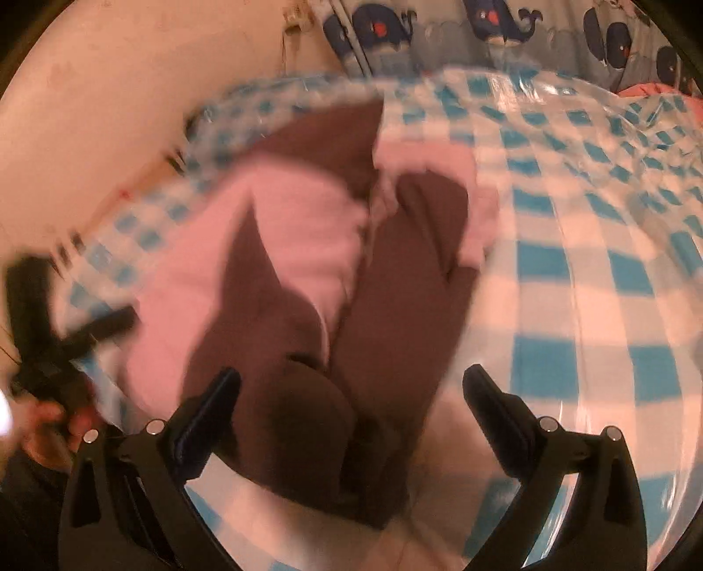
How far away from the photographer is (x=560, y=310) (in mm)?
202

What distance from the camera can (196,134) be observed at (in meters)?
0.615

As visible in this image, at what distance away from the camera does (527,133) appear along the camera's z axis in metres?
0.382

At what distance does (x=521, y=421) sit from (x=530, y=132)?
558mm

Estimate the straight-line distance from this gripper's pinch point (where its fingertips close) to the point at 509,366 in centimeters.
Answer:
14.7

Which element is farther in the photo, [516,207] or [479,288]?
[516,207]

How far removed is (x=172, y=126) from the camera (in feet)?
2.244

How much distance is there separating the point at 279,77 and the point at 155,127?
0.476 metres

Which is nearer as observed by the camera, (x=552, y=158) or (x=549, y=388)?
(x=549, y=388)

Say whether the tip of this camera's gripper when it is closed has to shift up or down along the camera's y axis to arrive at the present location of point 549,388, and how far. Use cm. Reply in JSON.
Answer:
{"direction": "down", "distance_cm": 4.1}

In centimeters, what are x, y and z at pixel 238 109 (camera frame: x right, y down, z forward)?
(-35.1, -55.6, 62.8)

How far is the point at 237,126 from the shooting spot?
0.623 m

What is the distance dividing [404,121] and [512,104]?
0.265 metres

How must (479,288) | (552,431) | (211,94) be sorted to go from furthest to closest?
(211,94) → (479,288) → (552,431)

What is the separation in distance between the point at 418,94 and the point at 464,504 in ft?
2.526

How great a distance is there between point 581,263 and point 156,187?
0.917 m

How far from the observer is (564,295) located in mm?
209

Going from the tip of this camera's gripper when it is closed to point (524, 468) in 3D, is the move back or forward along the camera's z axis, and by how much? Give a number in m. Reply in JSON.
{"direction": "back", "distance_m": 0.074}

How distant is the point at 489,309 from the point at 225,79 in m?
1.271

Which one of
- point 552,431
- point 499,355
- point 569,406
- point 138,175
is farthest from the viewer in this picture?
point 138,175

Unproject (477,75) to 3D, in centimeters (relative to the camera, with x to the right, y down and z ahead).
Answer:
(30.2, -53.2, 45.1)

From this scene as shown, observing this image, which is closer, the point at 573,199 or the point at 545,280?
the point at 545,280

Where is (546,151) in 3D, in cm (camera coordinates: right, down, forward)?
(35.7, -26.1, 35.6)

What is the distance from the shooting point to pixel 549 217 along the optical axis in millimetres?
277

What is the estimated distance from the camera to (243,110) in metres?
0.626

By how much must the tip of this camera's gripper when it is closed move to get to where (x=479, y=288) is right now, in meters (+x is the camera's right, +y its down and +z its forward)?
(0.127, -0.041, 0.129)

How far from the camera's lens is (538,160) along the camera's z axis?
0.355 metres
